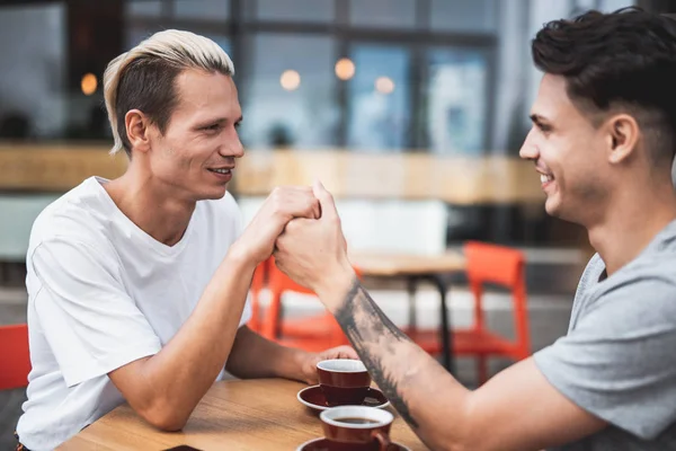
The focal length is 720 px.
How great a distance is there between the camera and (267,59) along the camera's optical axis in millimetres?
6621

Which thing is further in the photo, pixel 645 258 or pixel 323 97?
pixel 323 97

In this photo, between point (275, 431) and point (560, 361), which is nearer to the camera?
point (560, 361)

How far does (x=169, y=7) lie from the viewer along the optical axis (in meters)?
6.67

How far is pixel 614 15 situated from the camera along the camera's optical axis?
1174mm

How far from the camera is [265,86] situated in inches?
262

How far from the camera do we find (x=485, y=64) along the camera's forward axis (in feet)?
21.8

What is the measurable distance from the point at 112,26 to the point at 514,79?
378 cm

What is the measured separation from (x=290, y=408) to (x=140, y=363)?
323mm

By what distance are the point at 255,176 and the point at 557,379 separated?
5.83m

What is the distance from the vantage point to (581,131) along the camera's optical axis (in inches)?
46.4

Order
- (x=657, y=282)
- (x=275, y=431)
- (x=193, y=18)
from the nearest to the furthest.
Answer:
(x=657, y=282) → (x=275, y=431) → (x=193, y=18)

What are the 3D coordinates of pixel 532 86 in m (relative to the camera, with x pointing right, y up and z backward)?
(1.78, 1.27, -6.54)

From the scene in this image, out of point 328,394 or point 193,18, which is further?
point 193,18

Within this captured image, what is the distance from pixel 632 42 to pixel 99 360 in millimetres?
1102

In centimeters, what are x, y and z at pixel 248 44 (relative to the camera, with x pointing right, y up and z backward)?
(-83, 167, -661)

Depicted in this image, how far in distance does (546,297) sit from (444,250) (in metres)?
1.08

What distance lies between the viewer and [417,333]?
3561 mm

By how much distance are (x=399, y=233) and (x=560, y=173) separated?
5.59 metres

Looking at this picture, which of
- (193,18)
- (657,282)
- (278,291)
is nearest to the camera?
(657,282)

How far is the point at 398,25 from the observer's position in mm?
6633

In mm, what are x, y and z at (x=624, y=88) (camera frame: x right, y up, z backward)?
(454, 217, -1133)

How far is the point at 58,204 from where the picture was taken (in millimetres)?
1583
